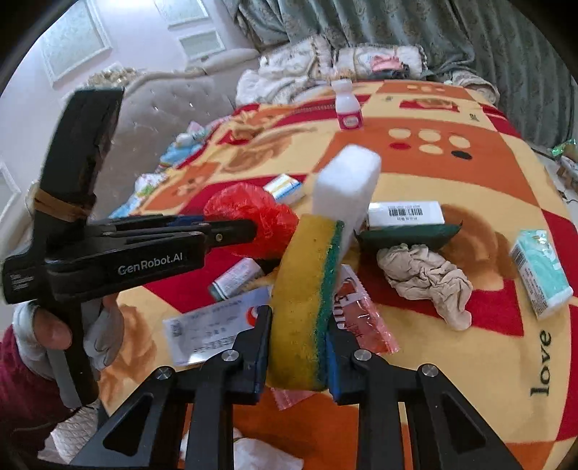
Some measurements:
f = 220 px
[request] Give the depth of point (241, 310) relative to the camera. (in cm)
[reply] Around 17.1 centimetres.
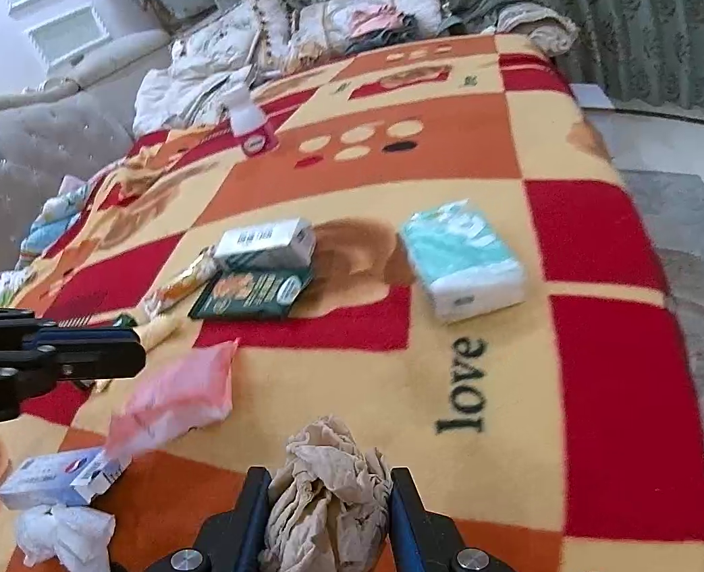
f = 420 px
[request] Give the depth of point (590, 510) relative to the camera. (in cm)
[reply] Around 12.9 centimetres.
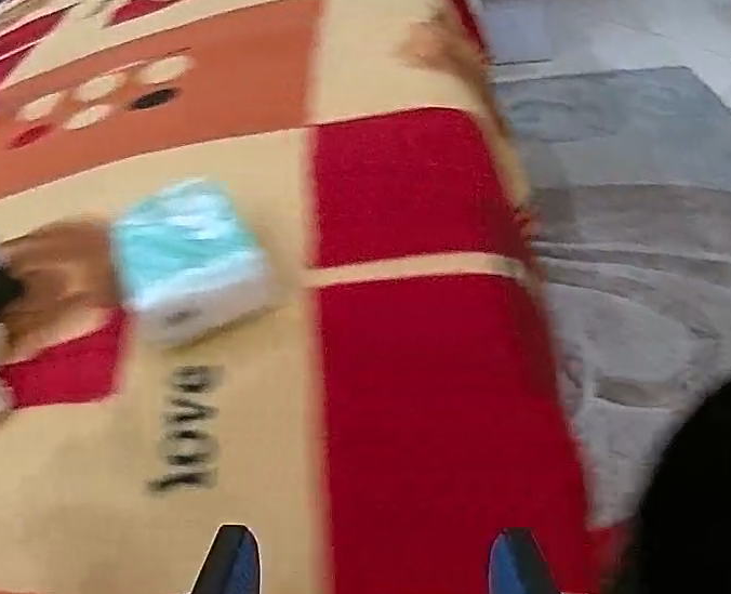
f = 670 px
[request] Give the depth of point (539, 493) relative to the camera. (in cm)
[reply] Around 19.1 centimetres.
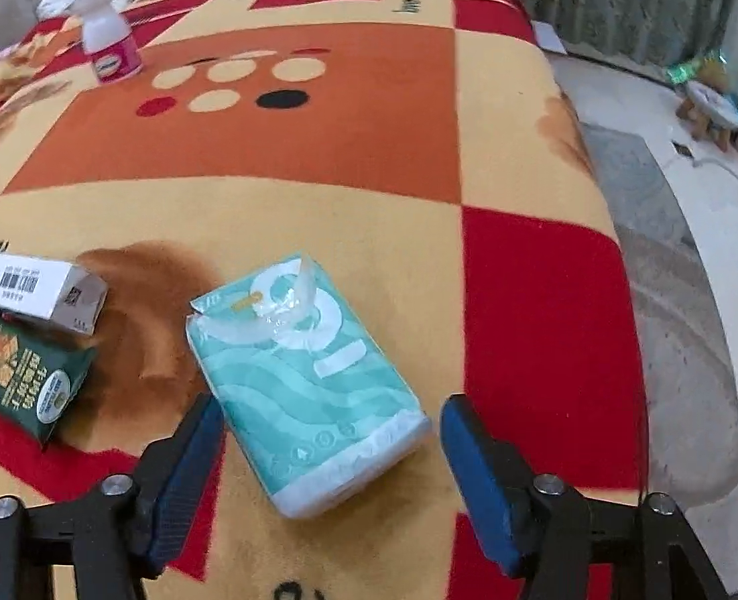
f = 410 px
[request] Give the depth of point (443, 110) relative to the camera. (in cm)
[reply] Around 24.4 centimetres.
